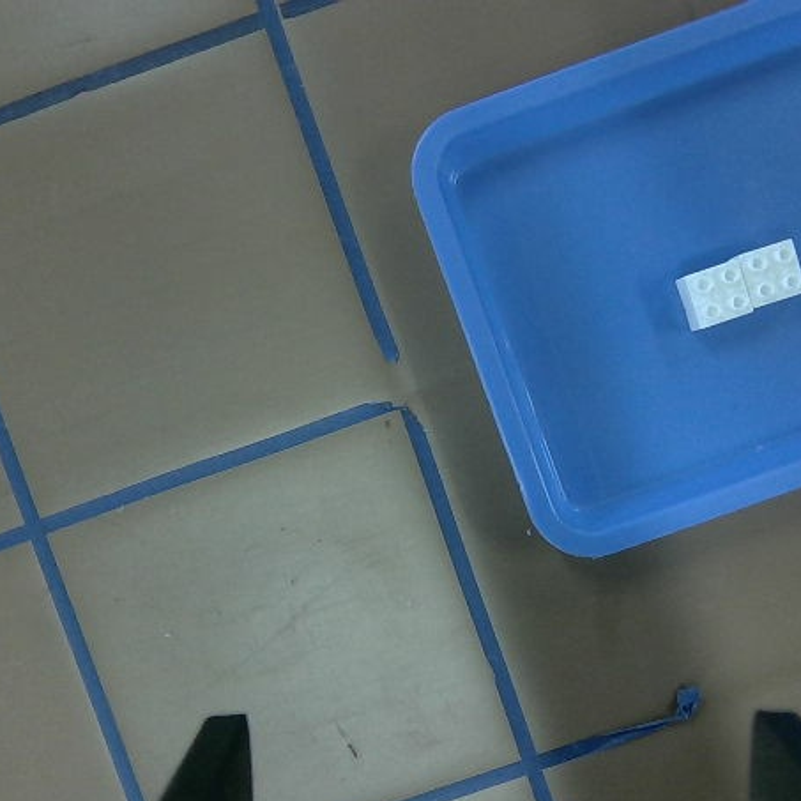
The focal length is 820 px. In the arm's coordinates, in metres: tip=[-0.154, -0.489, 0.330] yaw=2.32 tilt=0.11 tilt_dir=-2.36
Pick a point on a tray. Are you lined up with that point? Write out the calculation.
Tray: pixel (596, 407)
Going straight down, the gripper lands at: (469, 517)
Offset right in the image: about 0.078 m
Offset up in the image: about 0.065 m
Image right, in the arm's axes = (cos(yaw), sin(yaw)) = (cos(2.32), sin(2.32)) = (-0.681, 0.732)
Image up, in the arm's axes = (-sin(yaw), cos(yaw)) = (-0.732, -0.681)
Move = offset right * image right + offset up * image up = 0.078 * (-0.681, 0.732) + 0.065 * (-0.732, -0.681) = (-0.101, 0.013) m
Goal = tip + move = (-0.154, -0.489) + (-0.101, 0.013) = (-0.255, -0.476) m
Distance to move = sqrt((-0.101)^2 + 0.013^2) = 0.102 m
Lined up (within 0.02 m)? 0.102 >= 0.02, so no
